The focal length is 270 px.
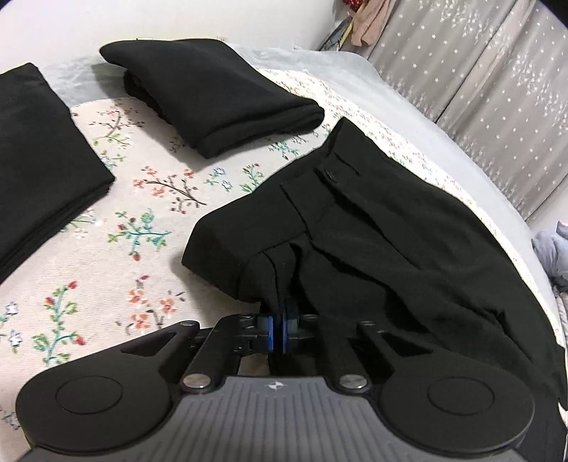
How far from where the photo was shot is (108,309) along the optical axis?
0.407ft

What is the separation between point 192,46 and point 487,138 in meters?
2.339

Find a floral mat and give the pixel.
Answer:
[107,256]

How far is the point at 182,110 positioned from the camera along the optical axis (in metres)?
0.199

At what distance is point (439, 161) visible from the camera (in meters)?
0.579

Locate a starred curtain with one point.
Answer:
[497,89]

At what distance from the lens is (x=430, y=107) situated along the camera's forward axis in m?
1.674

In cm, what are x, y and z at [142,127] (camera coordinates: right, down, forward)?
(-13.3, -11.3, 21.9)

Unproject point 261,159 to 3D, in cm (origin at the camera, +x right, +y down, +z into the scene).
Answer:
(-1.5, -8.6, 26.2)

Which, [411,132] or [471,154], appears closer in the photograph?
[411,132]

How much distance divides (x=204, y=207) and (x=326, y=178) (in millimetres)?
118

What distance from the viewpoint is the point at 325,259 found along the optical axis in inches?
7.34

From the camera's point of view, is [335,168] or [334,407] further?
[335,168]

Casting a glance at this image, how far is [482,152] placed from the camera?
161.7cm

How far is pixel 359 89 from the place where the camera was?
2.327 feet

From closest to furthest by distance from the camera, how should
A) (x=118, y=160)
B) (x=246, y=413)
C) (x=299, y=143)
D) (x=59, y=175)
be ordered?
(x=246, y=413) < (x=59, y=175) < (x=118, y=160) < (x=299, y=143)

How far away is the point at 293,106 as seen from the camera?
27.1 cm

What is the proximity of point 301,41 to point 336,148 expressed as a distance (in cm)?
200.9

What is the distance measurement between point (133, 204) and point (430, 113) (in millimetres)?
2285
